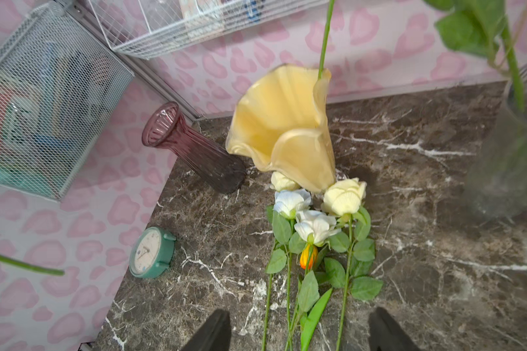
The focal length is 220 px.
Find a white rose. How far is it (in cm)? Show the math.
Pixel: (314, 226)
Edge pixels: (297, 221), (334, 234)
Span in the image = √((334 − 297)² + (234 − 221)²) = 39 px
True span ≈ 7.0 cm
Distance from the camera = focal length × true span / span in the image = 220 × 7.0 / 39 = 39.5 cm
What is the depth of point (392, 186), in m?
0.406
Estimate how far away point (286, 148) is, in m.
0.250
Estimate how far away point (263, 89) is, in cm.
31.1
